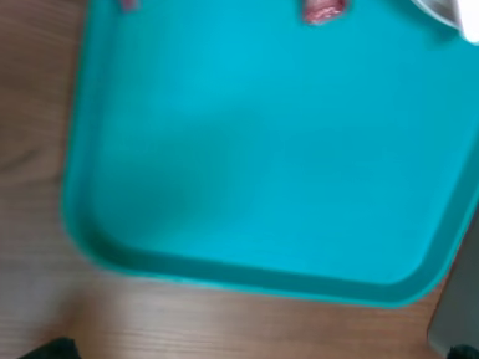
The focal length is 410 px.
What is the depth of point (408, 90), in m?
0.29
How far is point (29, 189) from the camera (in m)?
0.25
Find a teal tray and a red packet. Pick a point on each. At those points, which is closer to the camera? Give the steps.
Teal tray: at (285, 145), depth ≈ 28.1 cm
Red packet: at (321, 10), depth ≈ 24.3 cm
Depths: 24.3 < 28.1
Answer: red packet
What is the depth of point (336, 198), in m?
0.31
